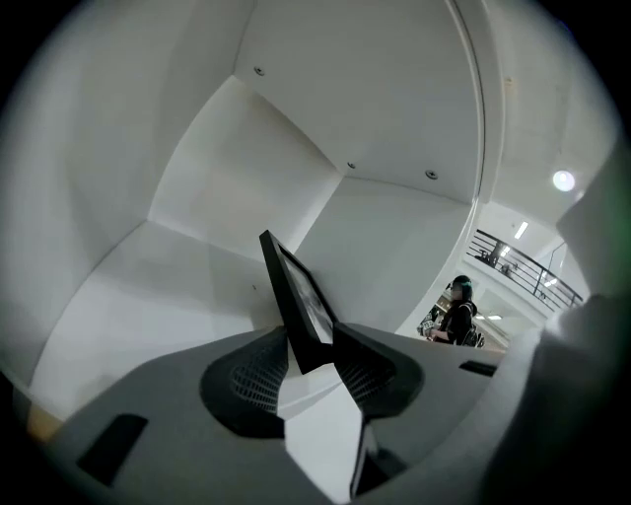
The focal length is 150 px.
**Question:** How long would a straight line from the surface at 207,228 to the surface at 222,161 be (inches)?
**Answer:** 3.9 inches or so.

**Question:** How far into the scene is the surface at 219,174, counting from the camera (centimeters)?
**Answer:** 17.2 centimeters or so.

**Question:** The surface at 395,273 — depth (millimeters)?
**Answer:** About 156 millimeters.

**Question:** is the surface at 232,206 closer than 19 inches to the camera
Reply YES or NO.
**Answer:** YES.

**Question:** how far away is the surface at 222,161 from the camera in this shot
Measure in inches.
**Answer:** That's 6.5 inches.

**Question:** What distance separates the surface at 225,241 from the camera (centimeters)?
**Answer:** Estimated at 22.1 centimeters.

